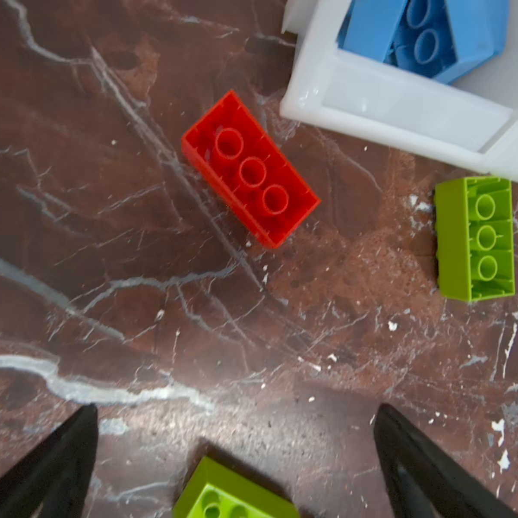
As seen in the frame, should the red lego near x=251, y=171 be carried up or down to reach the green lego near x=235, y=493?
down
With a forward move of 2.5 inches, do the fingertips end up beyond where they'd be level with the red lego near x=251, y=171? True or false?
False.
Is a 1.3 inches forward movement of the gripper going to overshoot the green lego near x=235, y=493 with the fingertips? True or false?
True.
